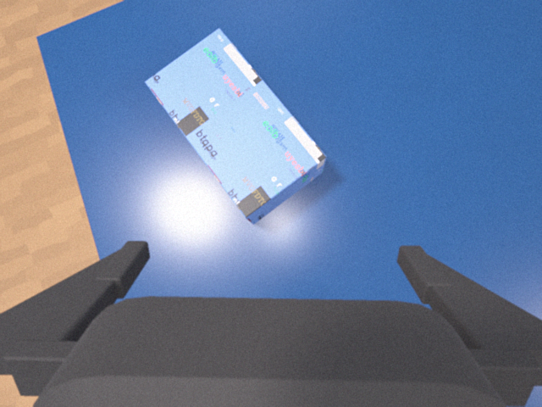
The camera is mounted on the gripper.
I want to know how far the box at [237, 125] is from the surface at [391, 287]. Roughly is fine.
I'd say 9 inches.
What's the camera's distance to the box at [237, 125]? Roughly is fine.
It's about 13 inches away.
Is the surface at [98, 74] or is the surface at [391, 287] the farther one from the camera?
It would be the surface at [98, 74].
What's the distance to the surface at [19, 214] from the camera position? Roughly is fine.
Somewhere near 51 inches.
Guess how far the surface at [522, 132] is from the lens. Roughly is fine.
Roughly 14 inches from the viewpoint.
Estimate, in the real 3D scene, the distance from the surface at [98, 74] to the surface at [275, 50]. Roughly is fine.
The distance is about 9 inches.
